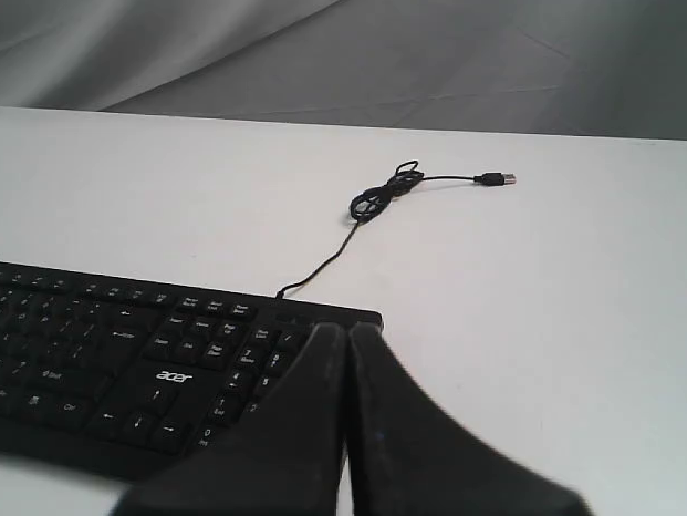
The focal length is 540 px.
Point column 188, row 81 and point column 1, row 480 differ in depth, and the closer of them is point column 1, row 480.
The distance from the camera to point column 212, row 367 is 12.9in.
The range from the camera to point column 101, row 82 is 40.4in.
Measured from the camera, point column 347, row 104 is 37.7in away.
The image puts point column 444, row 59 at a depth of 34.4in.
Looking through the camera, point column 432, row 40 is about 33.8in away.
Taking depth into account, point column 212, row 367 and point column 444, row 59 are 27.9in apart.
